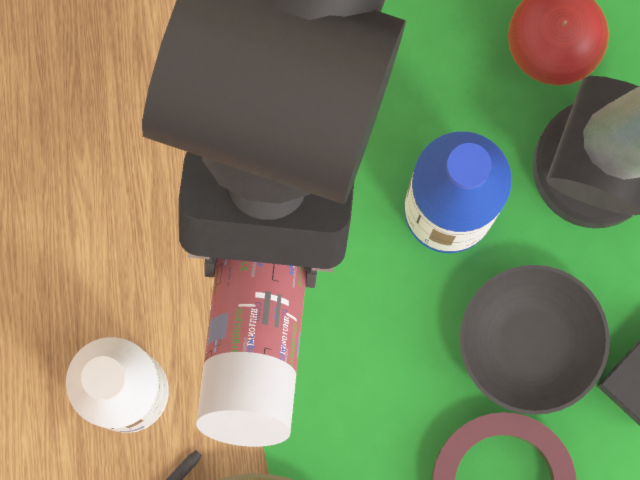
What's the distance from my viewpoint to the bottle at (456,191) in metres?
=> 1.42 m
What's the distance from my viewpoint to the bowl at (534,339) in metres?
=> 1.60 m
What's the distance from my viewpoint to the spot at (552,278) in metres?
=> 1.59 m
